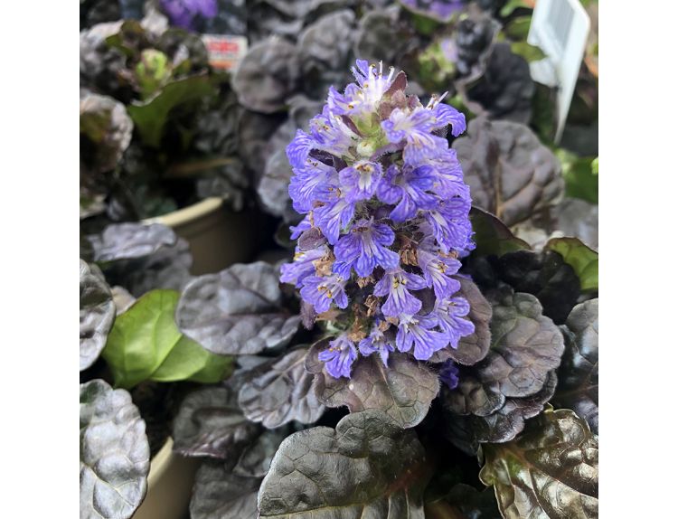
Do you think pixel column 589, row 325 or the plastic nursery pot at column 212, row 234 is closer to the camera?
Pixel column 589, row 325

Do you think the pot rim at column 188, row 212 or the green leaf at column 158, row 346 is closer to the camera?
The green leaf

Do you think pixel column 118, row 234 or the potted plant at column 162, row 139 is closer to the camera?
Pixel column 118, row 234

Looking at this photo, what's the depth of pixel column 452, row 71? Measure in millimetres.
475 mm

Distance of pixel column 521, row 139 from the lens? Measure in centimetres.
39.8 cm

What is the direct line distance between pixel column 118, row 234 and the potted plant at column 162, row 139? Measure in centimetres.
11.0 cm

